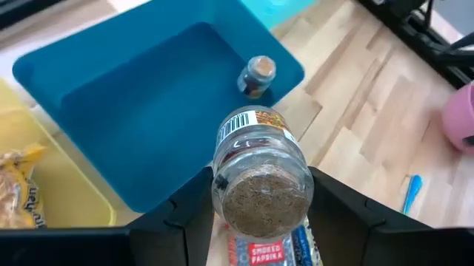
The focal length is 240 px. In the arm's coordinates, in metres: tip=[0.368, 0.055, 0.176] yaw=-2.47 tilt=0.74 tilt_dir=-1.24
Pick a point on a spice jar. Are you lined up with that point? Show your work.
Spice jar: pixel (262, 182)
Spot straight below the gripper: (261, 177)
Offset right in the image ≈ -0.010 m
Offset up in the image ≈ -0.006 m
Image right, in the arm's axes = (cos(yaw), sin(yaw)) = (cos(-2.47), sin(-2.47)) = (-0.783, -0.622)
Image up, in the arm's axes = (-sin(yaw), cos(yaw)) = (0.622, -0.783)
Move = offset right × image right + offset up × image up = -0.010 × (-0.783, -0.622) + (-0.006) × (0.622, -0.783) = (0.004, 0.011) m
New position = tip + move = (0.368, 0.055) + (0.004, 0.011) = (0.372, 0.066) m
Distance to move = √(0.004² + 0.011²) = 0.012 m
Lined up (within 0.02 m)? 0.012 < 0.02, so yes
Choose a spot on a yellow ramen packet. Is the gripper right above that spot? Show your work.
Yellow ramen packet: pixel (20, 202)
Spot straight below the gripper: (261, 177)
Offset right in the image ≈ -0.159 m
Offset up in the image ≈ -0.006 m
Image right, in the arm's axes = (cos(yaw), sin(yaw)) = (cos(-2.47), sin(-2.47)) = (-0.783, -0.622)
Image up, in the arm's axes = (-sin(yaw), cos(yaw)) = (0.622, -0.783)
Move = offset right × image right + offset up × image up = -0.159 × (-0.783, -0.622) + (-0.006) × (0.622, -0.783) = (0.121, 0.104) m
New position = tip + move = (0.368, 0.055) + (0.121, 0.104) = (0.489, 0.159) m
Distance to move = √(0.121² + 0.104²) = 0.160 m
Lined up (within 0.02 m)? 0.160 ≥ 0.02, so no
